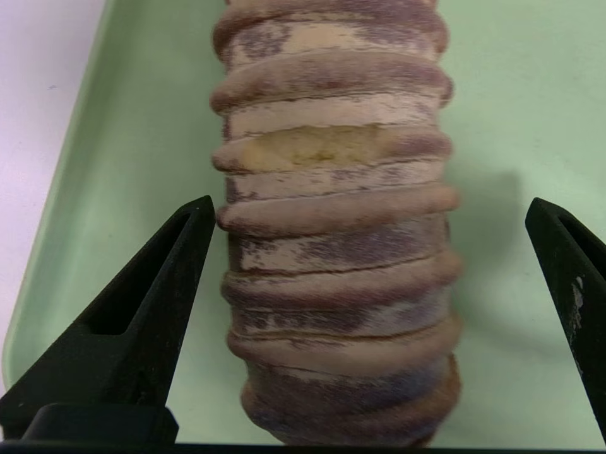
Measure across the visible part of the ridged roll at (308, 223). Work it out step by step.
True size ≈ 6.0 cm
Endpoints: (223, 228), (445, 216)
Apparent size = √((445 − 223)² + (228 − 216)²) = 222 px
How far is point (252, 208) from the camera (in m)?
0.104
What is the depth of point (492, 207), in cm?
13.8
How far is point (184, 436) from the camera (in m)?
0.153
